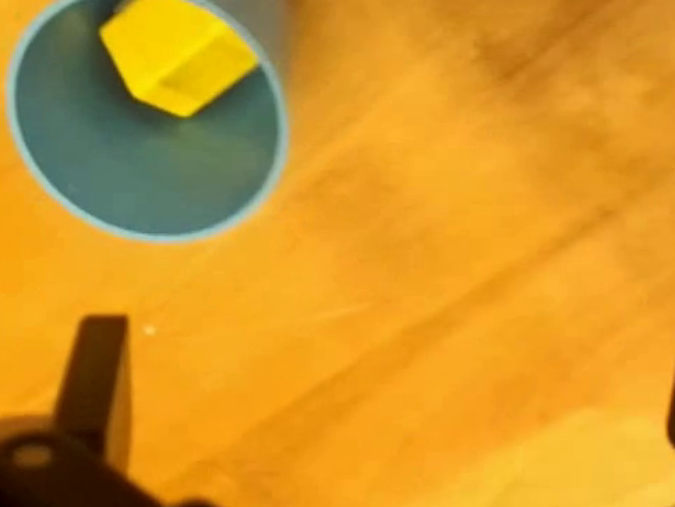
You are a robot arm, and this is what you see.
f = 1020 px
### Pick the farther one: the spot at 290,199 or the spot at 395,463.
a) the spot at 395,463 b) the spot at 290,199
a

### Of the spot at 13,267 and the spot at 414,38, which lies nearer to the camera?
a) the spot at 414,38 b) the spot at 13,267
a

### Compute the norm of the vector from the spot at 414,38 to the spot at 526,404.
a) 17 centimetres b) 8 centimetres
a

### Report the point-to-point distance between the spot at 290,199 and the spot at 13,267.
a) 12 centimetres b) 25 centimetres
a

### Give the depth of the spot at 633,402 relative to the camera.
a) 448 centimetres b) 42 centimetres c) 204 centimetres d) 93 centimetres
b

### distance camera the spot at 565,488
a) 23 centimetres b) 89 centimetres c) 45 centimetres d) 12 centimetres
c

### Looking at this photo, what's the depth of the spot at 526,404?
a) 71 centimetres b) 117 centimetres c) 43 centimetres
c

